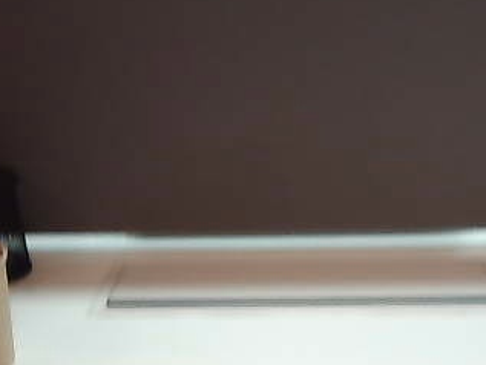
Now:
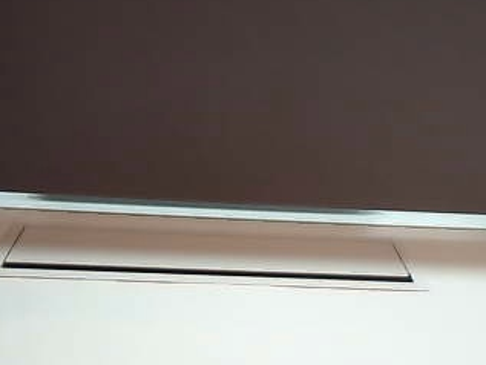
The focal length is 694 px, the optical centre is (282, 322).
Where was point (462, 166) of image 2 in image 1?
out of view
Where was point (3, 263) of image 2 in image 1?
[108, 301]
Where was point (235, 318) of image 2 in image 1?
[326, 346]
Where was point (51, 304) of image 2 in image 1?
[151, 339]
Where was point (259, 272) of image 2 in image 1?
[348, 299]
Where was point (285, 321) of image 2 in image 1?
[376, 347]
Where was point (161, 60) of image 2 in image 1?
[246, 101]
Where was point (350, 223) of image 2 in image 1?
[437, 244]
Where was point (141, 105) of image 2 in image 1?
[228, 144]
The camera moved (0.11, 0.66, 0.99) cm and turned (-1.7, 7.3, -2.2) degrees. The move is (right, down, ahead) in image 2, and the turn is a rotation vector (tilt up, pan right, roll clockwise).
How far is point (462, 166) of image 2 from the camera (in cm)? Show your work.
Match in image 1: out of view, so can't triangulate
Depth by eye ~ 73.1 cm
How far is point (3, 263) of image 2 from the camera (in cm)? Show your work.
Match in image 1: (108, 301)
Lens distortion: small
Corrected for the turn = (108, 301) rotated by (1.7, -7.3, 2.2) degrees = (11, 270)
Parallax in x = 11 - 3 = 8 px, too small to triangulate
Depth by eye ~ 61.9 cm
